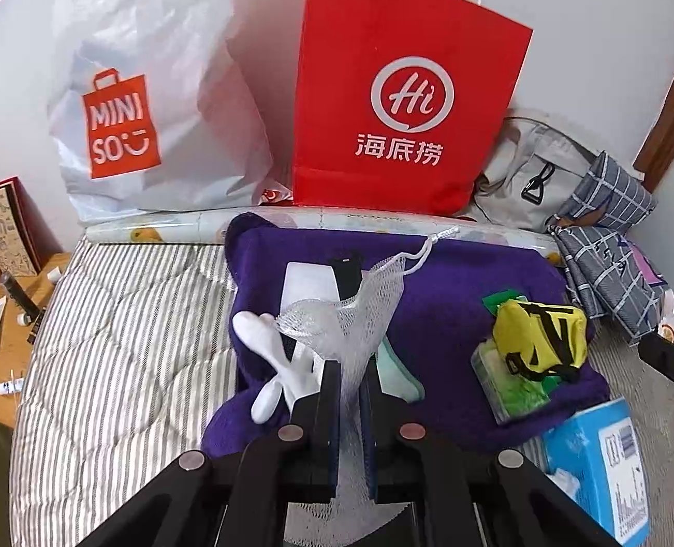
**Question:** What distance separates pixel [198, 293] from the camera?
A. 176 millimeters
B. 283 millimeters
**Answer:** B

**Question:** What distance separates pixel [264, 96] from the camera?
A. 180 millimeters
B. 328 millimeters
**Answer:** B

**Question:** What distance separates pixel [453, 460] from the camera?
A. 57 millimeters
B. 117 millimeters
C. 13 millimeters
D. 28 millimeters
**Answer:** A

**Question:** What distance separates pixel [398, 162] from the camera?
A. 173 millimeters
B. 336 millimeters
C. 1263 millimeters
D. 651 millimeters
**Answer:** B

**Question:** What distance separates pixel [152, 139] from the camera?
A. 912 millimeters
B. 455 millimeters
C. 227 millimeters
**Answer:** C

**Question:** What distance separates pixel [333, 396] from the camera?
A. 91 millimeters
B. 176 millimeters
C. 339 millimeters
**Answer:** A

